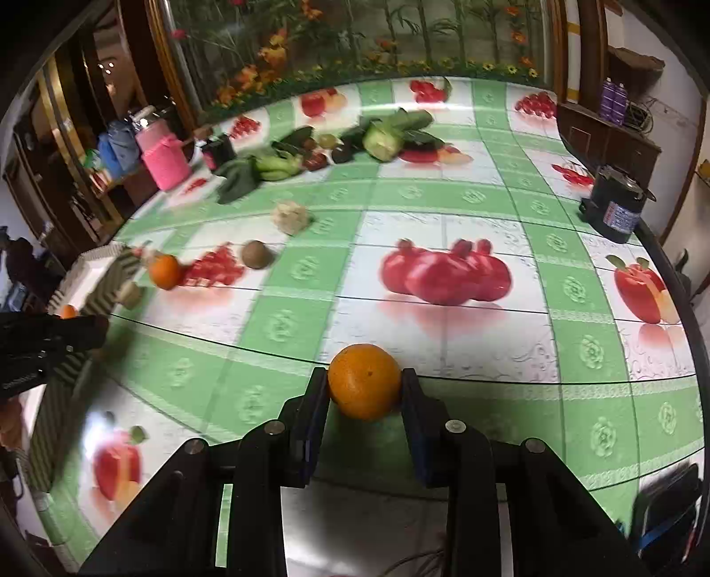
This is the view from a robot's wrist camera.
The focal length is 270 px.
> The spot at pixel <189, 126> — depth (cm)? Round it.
About 99 centimeters.
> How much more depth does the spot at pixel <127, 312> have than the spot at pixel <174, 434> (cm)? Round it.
Close to 8 centimeters.
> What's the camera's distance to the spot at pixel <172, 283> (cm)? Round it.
Somewhere near 20 centimeters.
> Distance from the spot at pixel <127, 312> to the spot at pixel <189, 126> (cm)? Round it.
Close to 140 centimeters.
